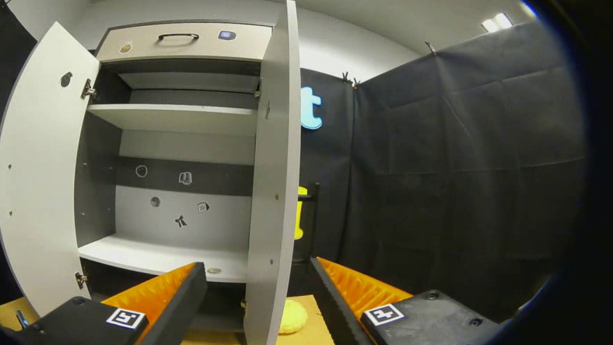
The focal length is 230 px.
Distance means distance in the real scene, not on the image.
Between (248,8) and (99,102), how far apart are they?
2.543 m

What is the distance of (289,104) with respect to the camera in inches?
10.38

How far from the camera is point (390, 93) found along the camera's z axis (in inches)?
45.16

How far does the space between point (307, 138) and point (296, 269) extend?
32.19 inches

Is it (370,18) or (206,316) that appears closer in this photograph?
(206,316)

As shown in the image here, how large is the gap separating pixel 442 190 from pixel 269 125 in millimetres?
810

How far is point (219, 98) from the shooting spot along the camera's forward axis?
766 mm

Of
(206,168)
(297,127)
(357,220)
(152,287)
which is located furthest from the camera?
(357,220)

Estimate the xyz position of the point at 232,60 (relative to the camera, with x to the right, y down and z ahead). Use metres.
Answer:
(-0.181, -0.340, 0.505)

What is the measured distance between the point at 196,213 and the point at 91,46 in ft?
7.886

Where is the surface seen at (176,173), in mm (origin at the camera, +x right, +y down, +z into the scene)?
(-454, 7, 696)

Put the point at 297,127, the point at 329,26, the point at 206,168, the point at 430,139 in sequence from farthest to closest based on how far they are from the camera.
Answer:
the point at 329,26, the point at 430,139, the point at 206,168, the point at 297,127

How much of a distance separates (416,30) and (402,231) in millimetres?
3487

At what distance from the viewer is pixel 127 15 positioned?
128.7 centimetres

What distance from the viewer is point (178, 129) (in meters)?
0.653

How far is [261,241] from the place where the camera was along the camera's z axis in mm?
357

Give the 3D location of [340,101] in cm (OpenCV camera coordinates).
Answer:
(23.0, -49.6, 133.7)

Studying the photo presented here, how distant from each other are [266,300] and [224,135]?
66.0 centimetres

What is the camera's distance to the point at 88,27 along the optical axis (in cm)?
99.6

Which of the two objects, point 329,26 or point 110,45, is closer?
point 110,45

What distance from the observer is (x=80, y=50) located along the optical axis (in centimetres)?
24.1

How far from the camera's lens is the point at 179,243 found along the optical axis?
2.194 feet

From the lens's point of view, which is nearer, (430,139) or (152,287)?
(152,287)
